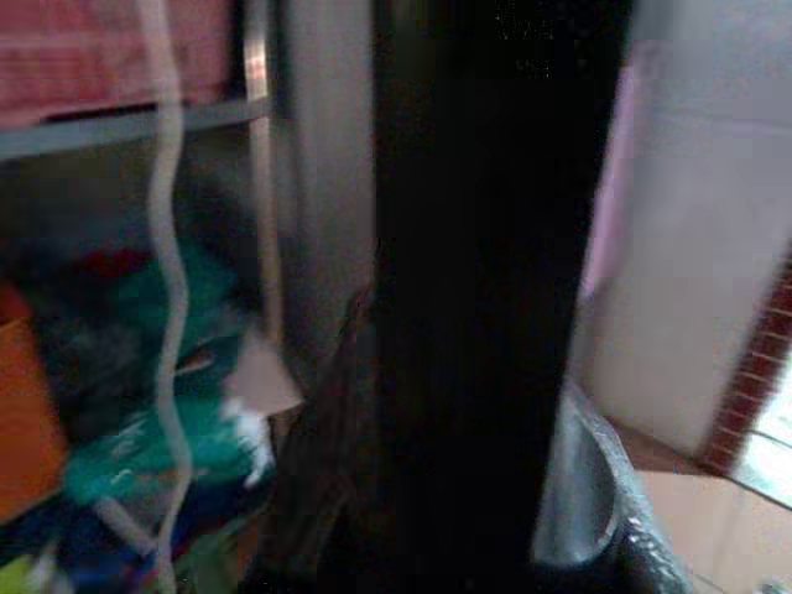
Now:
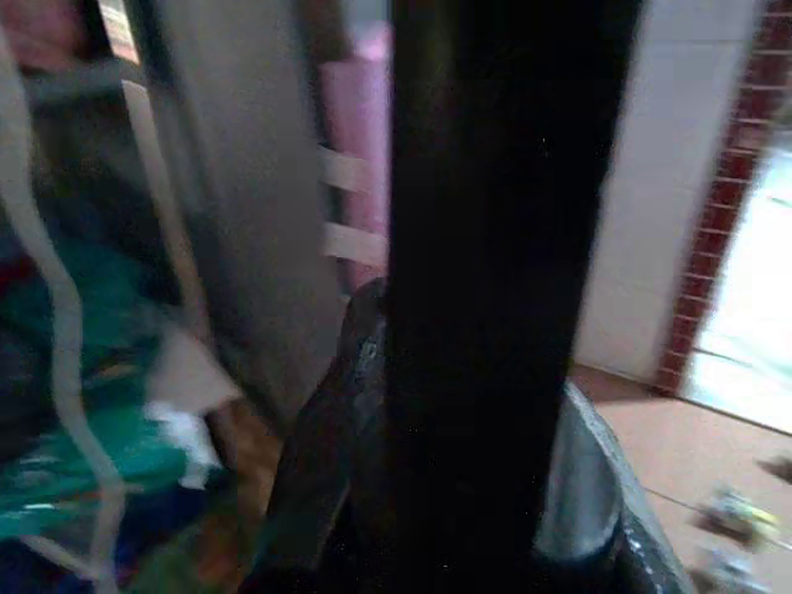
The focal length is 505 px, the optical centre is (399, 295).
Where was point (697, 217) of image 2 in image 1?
[764, 295]
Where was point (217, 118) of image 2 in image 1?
[325, 154]
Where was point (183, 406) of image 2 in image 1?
[251, 407]
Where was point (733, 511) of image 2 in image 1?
out of view
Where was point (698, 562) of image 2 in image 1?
out of view
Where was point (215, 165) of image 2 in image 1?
[315, 194]
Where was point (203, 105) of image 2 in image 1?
[315, 142]
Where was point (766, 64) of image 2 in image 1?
out of view
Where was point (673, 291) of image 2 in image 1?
[734, 367]
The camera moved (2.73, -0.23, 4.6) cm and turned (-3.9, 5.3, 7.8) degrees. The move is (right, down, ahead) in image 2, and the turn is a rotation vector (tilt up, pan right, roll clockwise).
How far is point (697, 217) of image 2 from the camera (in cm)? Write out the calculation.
Match in image 1: (764, 295)
Lens distortion: small
With the camera's turn undone = (764, 295) rotated by (3.9, -5.3, -7.8) degrees = (694, 218)
Shift in x = 694 − 697 = -3 px, too small to triangulate
Depth by eye ≈ 90.5 cm
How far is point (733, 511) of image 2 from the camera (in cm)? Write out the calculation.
Match in image 1: out of view, so can't triangulate
Depth by eye ≈ 87.9 cm
